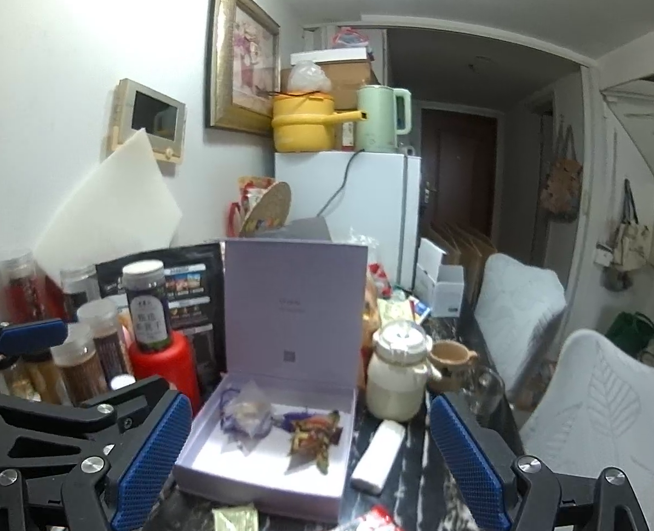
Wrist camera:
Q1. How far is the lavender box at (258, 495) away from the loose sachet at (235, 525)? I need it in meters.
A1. 0.049 m

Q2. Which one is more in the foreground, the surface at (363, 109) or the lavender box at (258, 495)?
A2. The lavender box at (258, 495)

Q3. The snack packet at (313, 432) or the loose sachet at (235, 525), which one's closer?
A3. The loose sachet

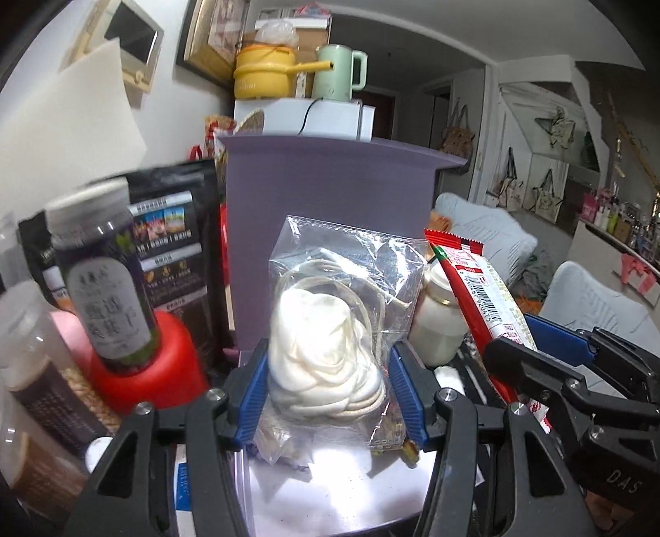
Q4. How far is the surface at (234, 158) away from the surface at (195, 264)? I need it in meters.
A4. 0.113 m

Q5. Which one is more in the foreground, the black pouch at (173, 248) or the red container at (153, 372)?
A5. The red container

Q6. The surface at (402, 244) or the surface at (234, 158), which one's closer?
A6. The surface at (402, 244)

